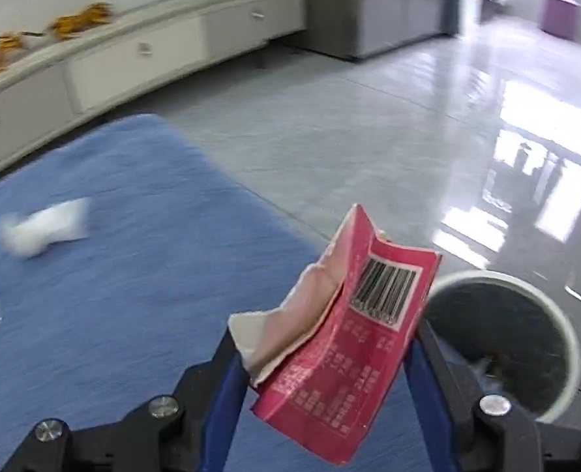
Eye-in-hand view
1. What's the distance from my viewpoint to the low white cabinet at <107, 66> in mm?
1278mm
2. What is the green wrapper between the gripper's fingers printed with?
The wrapper is pinkish red, not green; it has a barcode and pale text.
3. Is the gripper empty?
No, it's holding a wrapper.
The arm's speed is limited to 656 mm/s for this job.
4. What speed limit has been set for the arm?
The arm's speed limit is 656 mm/s.
5. From the camera's point of view, is the bin at <505, 340> or the spot at <42, 229> farther away?
the bin
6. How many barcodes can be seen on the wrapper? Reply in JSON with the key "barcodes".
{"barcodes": 1}
